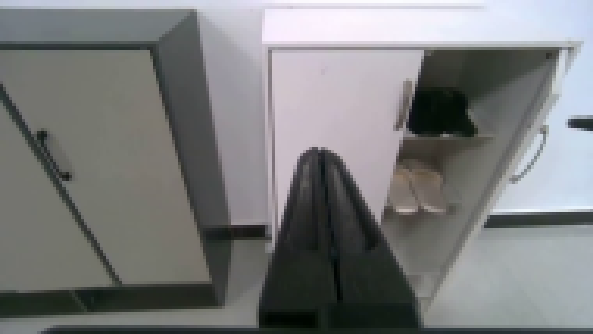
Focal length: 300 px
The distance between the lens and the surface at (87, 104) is 19.4 in.
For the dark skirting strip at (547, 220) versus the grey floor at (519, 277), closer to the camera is the grey floor.
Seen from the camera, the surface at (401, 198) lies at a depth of 30.5 in.
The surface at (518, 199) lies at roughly 44.4 in from the camera.
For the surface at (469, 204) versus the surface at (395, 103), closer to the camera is the surface at (395, 103).
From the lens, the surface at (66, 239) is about 27.0 in away.
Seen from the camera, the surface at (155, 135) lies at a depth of 20.9 in.
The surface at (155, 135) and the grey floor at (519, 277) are 46.5 in apart.
